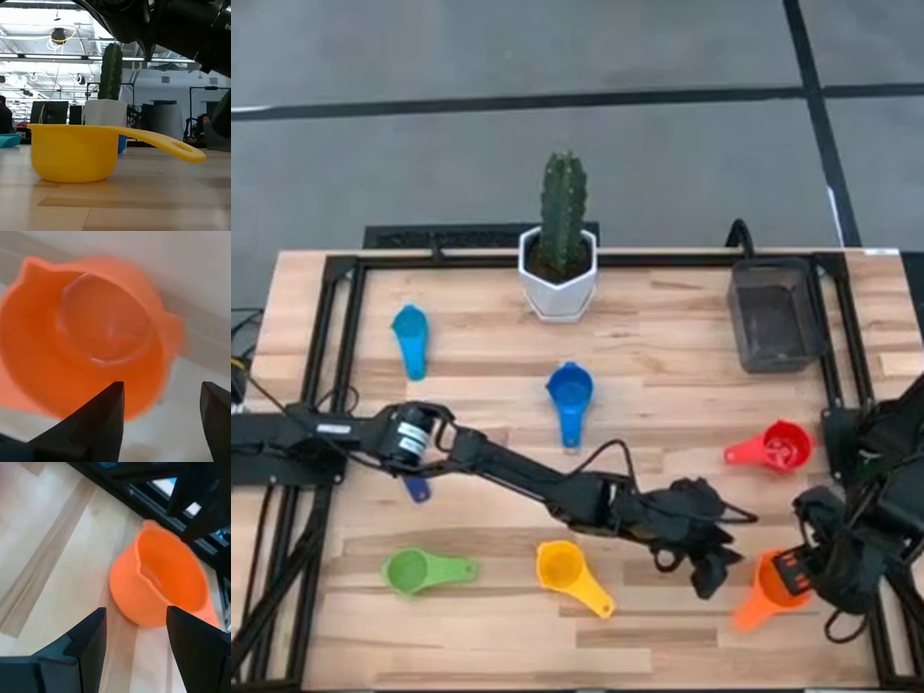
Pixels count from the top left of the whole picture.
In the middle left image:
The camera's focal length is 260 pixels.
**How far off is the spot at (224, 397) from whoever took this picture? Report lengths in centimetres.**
8.5

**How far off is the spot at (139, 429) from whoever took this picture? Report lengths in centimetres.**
18.7

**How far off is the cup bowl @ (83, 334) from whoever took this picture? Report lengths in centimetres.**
16.3

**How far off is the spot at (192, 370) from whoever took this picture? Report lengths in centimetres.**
15.8

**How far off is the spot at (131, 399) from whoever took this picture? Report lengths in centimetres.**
13.1

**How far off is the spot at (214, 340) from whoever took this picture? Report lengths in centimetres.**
14.7

